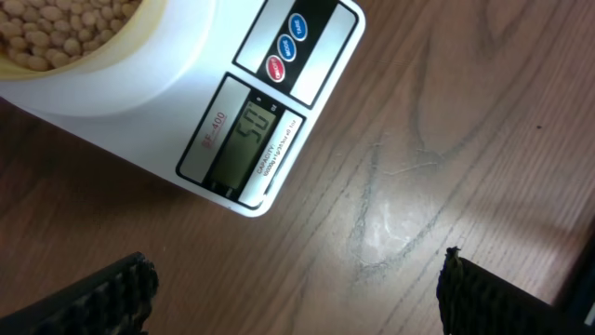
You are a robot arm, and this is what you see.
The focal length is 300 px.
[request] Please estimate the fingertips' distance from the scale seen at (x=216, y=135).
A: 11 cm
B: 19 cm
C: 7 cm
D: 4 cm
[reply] A
